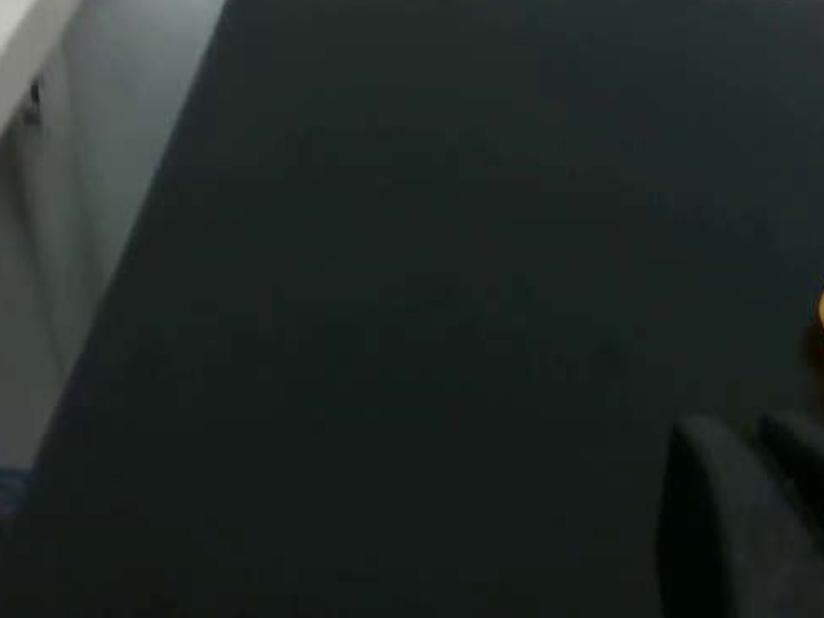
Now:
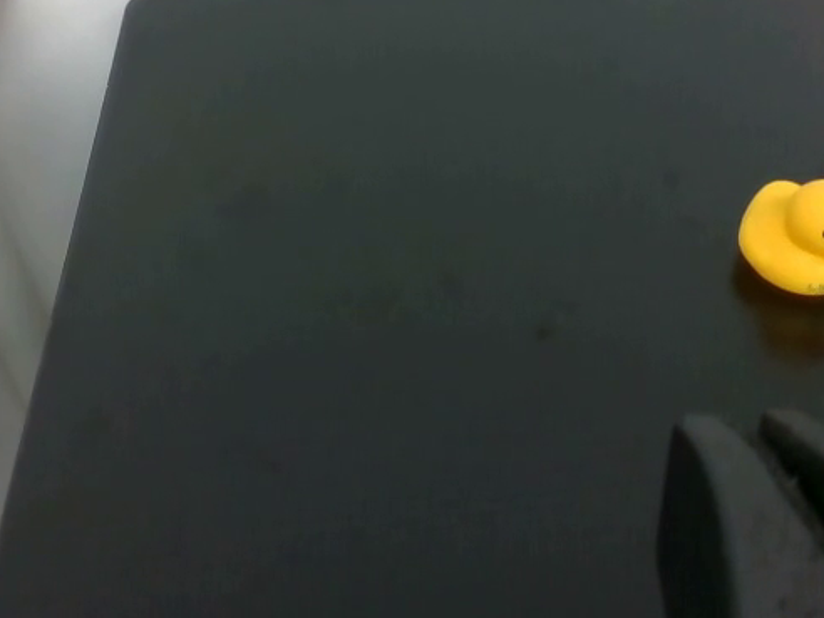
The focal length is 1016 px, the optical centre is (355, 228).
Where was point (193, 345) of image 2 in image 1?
[258, 300]
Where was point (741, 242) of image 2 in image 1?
[821, 309]
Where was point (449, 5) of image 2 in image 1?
[560, 22]
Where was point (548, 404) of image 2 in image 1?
[600, 428]
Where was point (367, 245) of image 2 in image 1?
[443, 238]
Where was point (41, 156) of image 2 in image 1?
[124, 94]
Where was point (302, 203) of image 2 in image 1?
[385, 185]
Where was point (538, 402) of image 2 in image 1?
[590, 424]
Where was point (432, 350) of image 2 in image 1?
[492, 353]
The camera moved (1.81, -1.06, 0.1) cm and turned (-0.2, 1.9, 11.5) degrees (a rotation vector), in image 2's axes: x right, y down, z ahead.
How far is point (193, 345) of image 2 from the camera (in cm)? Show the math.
In image 1: (258, 300)
Lens distortion: small
With the camera's turn undone = (258, 300) rotated by (0.2, -1.9, -11.5) degrees = (240, 318)
Shift in x = 240 − 193 = 47 px
Pixels from centre = 240 − 355 = -115 px
Depth = (focal length × move right − pixels from centre × move ahead) ÷ shift = (1016 × 1.81 − (-115) × 0.1) ÷ 47 = (1838.96 − (-11.5)) ÷ 47 = 1850.46 ÷ 47 = 39.4 cm
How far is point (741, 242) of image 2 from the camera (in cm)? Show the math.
In image 1: (821, 309)
Lens distortion: small
With the camera's turn undone = (821, 309) rotated by (0.2, -1.9, -11.5) degrees = (787, 215)
Shift in x = 787 − 741 = 46 px
Pixels from centre = 787 − 355 = 432 px
Depth = (focal length × move right − pixels from centre × move ahead) ÷ shift = (1016 × 1.81 − 432 × 0.1) ÷ 46 = (1838.96 − 43.2) ÷ 46 = 1795.76 ÷ 46 = 39.0 cm
